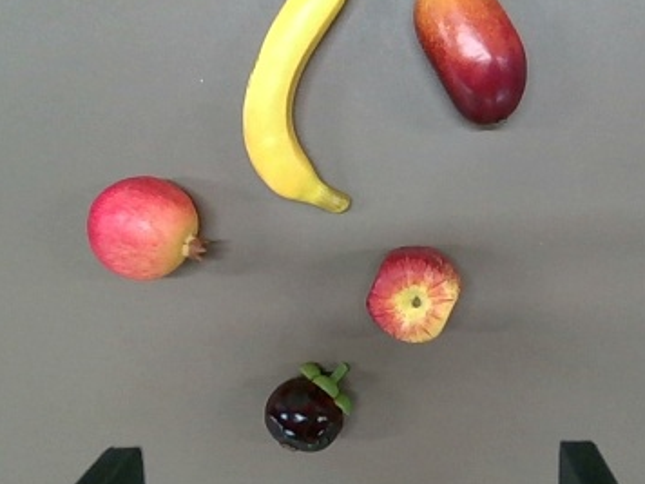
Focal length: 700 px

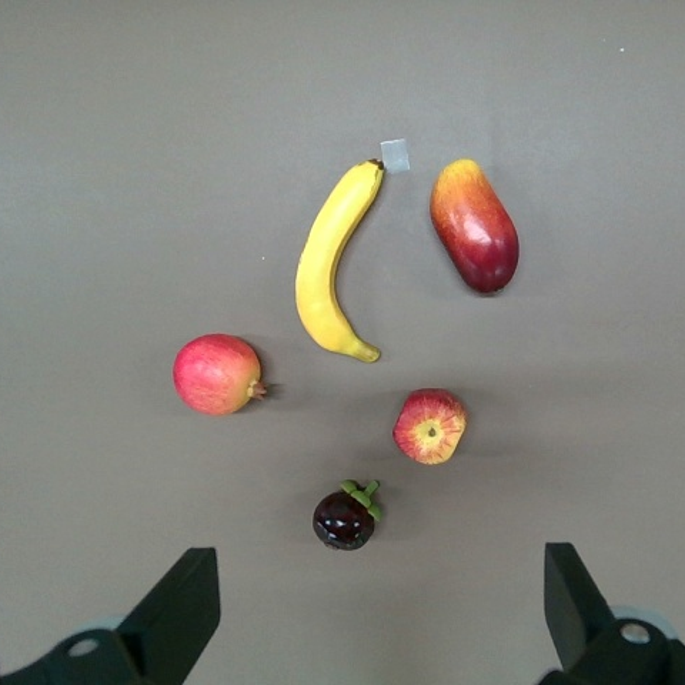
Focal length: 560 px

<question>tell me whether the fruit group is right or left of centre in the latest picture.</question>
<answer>right</answer>
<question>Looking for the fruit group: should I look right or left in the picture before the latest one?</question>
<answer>right</answer>
